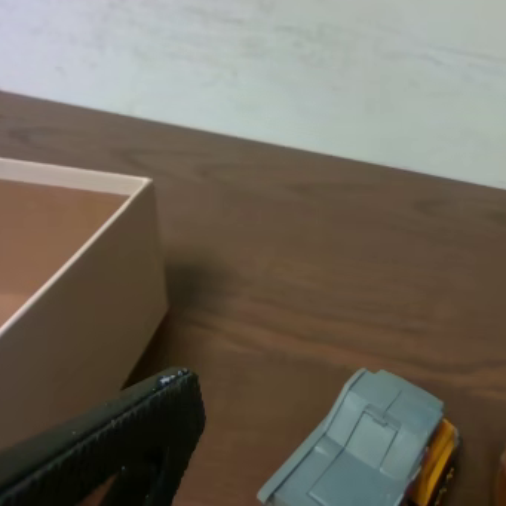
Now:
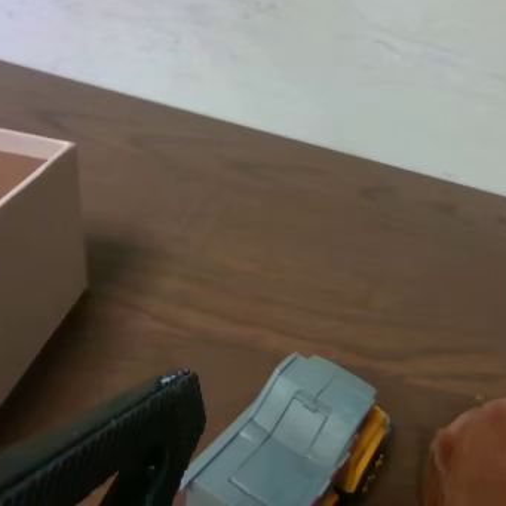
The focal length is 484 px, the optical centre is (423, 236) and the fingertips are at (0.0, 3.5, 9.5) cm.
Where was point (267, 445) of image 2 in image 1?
[341, 460]
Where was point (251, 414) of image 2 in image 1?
[324, 429]
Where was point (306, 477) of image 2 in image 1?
[380, 491]
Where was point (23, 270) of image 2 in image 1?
[113, 298]
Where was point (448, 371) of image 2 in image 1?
out of view
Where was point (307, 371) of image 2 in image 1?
[375, 386]
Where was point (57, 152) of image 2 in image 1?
[138, 188]
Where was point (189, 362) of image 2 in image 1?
[261, 380]
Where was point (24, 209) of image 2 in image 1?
[113, 243]
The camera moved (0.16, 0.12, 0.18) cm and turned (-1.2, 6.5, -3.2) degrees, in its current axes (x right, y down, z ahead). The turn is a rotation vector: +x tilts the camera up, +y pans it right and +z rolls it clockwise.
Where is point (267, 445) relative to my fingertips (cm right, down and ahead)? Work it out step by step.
In image 1: (341, 460)
Lens distortion: small
With the camera's turn undone = (341, 460) rotated by (1.2, -6.5, 3.2) degrees = (272, 447)
Disparity in x = 272 - 267 = 5 px, too small to triangulate
Depth by eye ≈ 19.0 cm
Right of the camera = (x - centre x) · depth / focal length = (267 - 423) · 19.0 / 484 = -6.1 cm
Down from the camera = (y - centre y) · depth / focal length = (445 - 236) · 19.0 / 484 = 8.2 cm
Offset = (right, down, depth) - fingertips = (-6.1, 8.2, 19.0) - (0.0, 3.5, 9.5) = (-6.1, 4.7, 9.5) cm
Would the fingertips close on that exact spot? no
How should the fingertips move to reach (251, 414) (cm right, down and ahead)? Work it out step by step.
In image 1: (324, 429)
Lens distortion: small
With the camera's turn undone = (324, 429) rotated by (1.2, -6.5, 3.2) degrees = (256, 416)
Disparity in x = 256 - 251 = 5 px, too small to triangulate
Depth by eye ≈ 19.8 cm
Right of the camera = (x - centre x) · depth / focal length = (251 - 423) · 19.8 / 484 = -7.0 cm
Down from the camera = (y - centre y) · depth / focal length = (414 - 236) · 19.8 / 484 = 7.3 cm
Offset = (right, down, depth) - fingertips = (-7.0, 7.3, 19.8) - (0.0, 3.5, 9.5) = (-7.0, 3.8, 10.3) cm
Would the fingertips close on that exact spot? no
